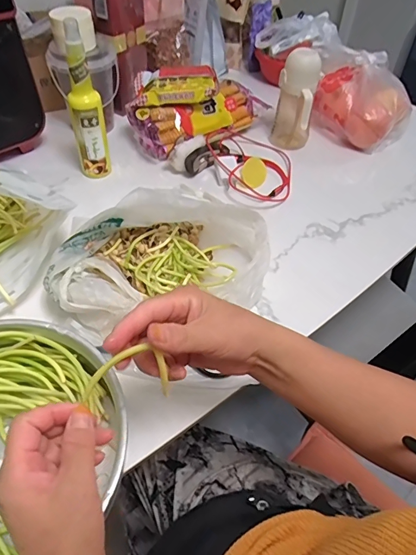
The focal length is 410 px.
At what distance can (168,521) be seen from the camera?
56.8 centimetres

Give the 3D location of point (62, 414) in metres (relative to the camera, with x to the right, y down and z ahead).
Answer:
(-0.103, 0.097, 0.290)

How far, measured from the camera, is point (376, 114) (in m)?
0.758

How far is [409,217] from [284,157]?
25.3 cm

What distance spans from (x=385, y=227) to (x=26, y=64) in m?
0.660

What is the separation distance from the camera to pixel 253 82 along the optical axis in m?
1.071

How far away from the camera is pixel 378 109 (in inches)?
30.13

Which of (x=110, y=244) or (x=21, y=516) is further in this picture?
(x=110, y=244)

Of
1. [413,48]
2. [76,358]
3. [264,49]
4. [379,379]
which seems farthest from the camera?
[413,48]

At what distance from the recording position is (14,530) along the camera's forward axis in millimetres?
244

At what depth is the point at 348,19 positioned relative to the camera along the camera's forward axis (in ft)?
7.566

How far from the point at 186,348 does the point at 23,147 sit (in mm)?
655

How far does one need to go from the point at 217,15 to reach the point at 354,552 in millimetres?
1019

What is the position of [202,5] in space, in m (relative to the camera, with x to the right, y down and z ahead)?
(-0.011, -0.601, 0.907)

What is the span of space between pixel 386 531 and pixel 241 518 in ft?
0.582

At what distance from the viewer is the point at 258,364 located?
1.113ft

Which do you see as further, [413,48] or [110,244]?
[413,48]

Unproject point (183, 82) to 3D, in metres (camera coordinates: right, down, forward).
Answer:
(-0.045, -0.357, 0.752)

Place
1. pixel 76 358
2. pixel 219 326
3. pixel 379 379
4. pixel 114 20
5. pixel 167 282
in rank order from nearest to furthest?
pixel 219 326 → pixel 379 379 → pixel 76 358 → pixel 167 282 → pixel 114 20

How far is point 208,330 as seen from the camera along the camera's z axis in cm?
30.4

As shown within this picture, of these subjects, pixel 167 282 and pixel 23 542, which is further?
pixel 167 282

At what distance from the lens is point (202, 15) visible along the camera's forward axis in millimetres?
907

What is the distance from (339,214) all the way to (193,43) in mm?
526
